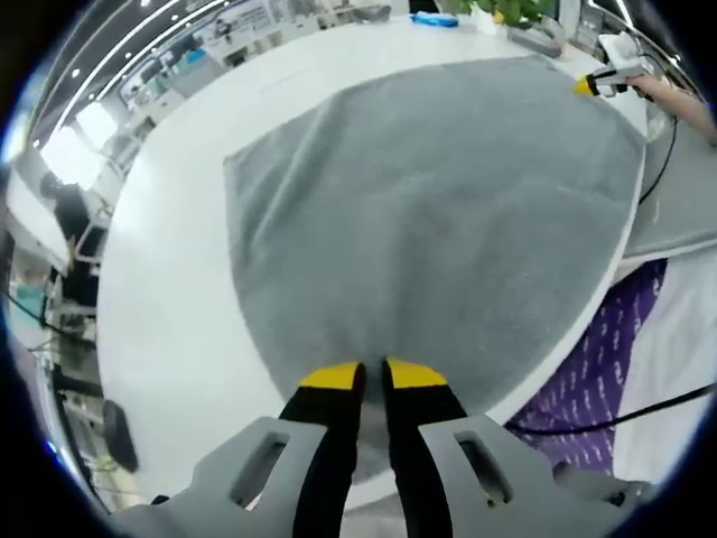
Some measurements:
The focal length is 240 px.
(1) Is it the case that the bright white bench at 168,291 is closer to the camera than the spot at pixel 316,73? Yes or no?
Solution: Yes
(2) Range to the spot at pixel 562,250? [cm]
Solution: 13.1 cm or so.
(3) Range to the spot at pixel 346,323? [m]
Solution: That's 0.143 m.
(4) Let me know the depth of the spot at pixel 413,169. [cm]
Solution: The camera is 18.6 cm from the spot at pixel 413,169.
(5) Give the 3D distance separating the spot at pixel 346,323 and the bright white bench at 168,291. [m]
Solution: About 0.203 m, straight-line.
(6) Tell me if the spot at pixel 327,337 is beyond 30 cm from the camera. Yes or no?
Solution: No
